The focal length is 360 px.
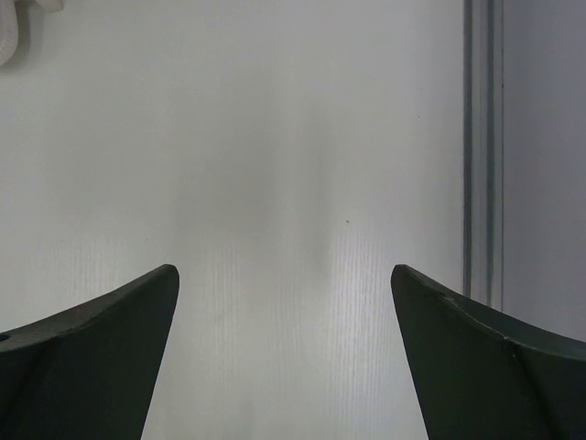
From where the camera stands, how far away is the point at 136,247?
393 mm

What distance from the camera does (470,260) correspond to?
1.240 ft

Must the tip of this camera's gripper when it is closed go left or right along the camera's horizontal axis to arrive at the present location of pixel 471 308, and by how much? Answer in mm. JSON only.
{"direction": "right", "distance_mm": 52}

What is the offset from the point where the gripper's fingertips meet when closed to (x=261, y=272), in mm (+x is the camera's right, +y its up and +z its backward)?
(-30, -33, -237)

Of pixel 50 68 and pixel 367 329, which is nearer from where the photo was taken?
pixel 367 329

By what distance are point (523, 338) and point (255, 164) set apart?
1.113 feet

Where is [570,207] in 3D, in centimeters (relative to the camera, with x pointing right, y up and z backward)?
(24.8, 1.4, -31.6)

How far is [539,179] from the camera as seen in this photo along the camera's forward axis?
346 mm

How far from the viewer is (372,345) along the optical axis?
0.378 m

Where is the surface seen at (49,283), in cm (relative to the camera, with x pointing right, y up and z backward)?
(-27.1, -6.7, -39.5)

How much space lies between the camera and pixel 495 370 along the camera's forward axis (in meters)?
0.075

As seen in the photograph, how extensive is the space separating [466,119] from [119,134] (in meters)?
0.382

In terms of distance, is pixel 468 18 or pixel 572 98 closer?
pixel 572 98

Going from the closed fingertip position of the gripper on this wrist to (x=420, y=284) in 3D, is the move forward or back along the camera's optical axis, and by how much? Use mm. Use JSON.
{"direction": "back", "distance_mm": 31}

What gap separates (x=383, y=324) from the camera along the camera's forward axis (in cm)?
37.8

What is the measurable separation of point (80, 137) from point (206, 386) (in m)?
0.310

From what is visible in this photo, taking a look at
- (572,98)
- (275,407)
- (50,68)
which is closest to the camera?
(572,98)

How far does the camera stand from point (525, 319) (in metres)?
0.351

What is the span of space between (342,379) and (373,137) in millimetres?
261

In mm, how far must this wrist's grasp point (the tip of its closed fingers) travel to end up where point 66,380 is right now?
87

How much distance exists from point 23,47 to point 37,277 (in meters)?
0.264

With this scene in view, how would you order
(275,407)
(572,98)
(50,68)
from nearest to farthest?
(572,98)
(275,407)
(50,68)

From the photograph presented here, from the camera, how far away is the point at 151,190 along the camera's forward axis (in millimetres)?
394

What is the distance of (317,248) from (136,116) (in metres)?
0.248

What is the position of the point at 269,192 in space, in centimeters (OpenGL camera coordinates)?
(-2.5, 3.3, -38.9)

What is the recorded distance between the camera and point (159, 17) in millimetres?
402
